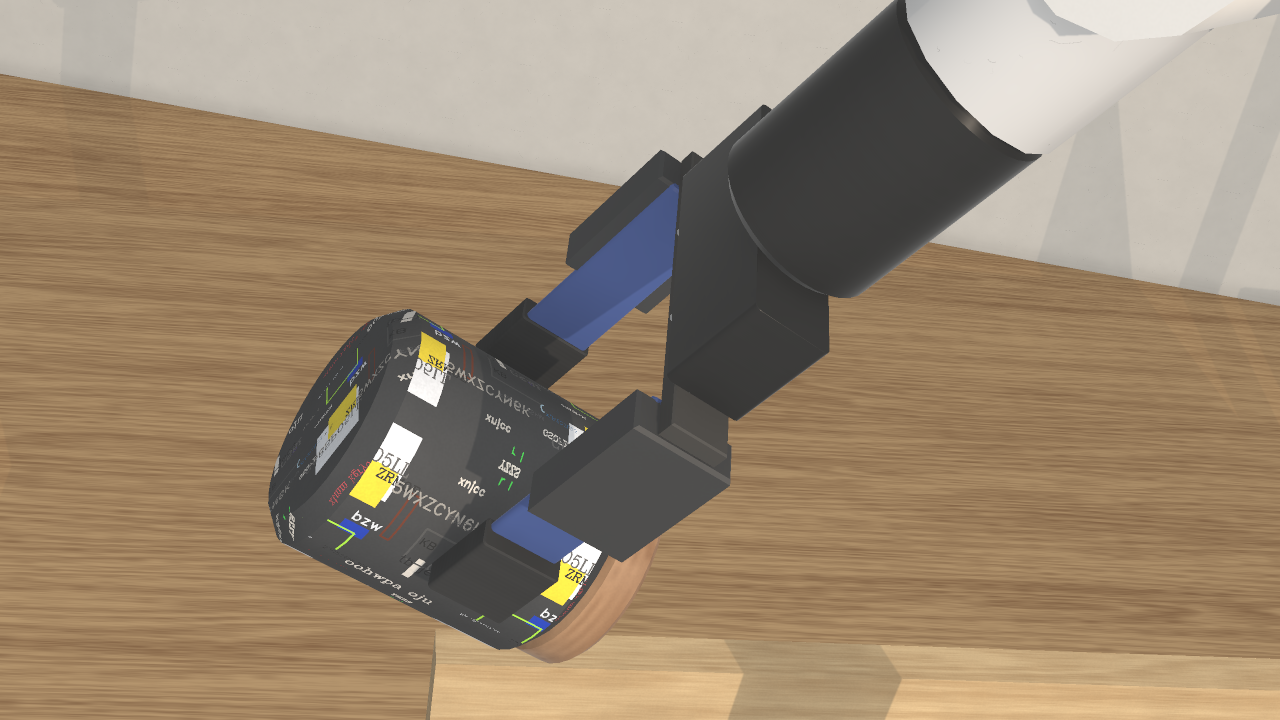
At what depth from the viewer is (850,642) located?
2.400 meters

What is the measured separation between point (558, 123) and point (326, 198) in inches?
21.55

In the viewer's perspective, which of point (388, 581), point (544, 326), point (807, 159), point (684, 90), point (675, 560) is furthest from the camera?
point (684, 90)

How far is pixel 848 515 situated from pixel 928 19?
2354 millimetres

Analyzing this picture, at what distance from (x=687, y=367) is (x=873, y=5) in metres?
3.091

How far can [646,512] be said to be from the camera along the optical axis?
42.2 centimetres

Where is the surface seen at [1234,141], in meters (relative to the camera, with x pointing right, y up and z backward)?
(1.261, 0.464, -3.432)

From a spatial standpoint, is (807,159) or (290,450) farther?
(290,450)

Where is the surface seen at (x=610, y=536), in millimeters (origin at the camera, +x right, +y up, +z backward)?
(-8, -47, -430)

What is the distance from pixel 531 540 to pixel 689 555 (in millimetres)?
2088

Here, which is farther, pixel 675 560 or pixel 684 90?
pixel 684 90

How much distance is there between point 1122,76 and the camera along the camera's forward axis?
35.3cm

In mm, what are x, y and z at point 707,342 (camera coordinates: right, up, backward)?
(17, 4, -398)

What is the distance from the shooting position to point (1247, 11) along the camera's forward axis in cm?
32.5

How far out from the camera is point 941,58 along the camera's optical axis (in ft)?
1.180

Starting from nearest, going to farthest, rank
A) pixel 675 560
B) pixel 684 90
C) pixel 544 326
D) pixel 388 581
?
1. pixel 388 581
2. pixel 544 326
3. pixel 675 560
4. pixel 684 90

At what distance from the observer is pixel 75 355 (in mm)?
2740

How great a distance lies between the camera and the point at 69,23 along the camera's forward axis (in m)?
3.575

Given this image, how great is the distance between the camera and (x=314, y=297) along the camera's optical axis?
118.89 inches

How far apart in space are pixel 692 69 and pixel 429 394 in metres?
3.086

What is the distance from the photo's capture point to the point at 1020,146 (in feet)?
1.207

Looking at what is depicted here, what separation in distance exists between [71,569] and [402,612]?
1.537 ft

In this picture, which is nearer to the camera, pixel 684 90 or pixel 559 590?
pixel 559 590
